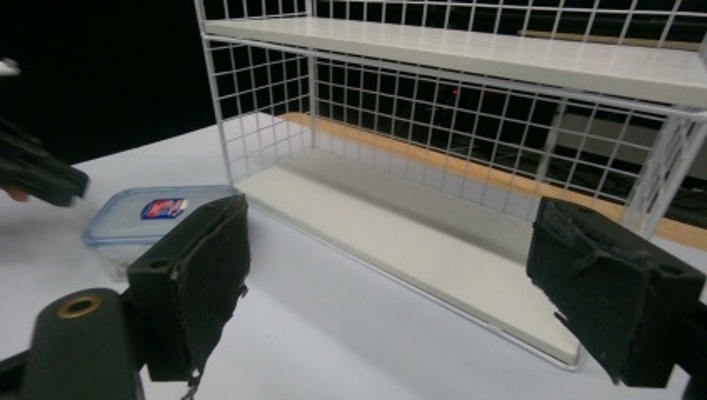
Q1. Going by depth from the camera, is point column 309, row 32 the nearer one relative to point column 262, row 185?
A1. yep

Q2. Tell me which of the container seen at column 150, row 217 and point column 647, row 232 sits nearer to the lens.
A2. point column 647, row 232

Q3. Between point column 277, row 137 and point column 561, row 229, which is nearer the lens?
A3. point column 561, row 229

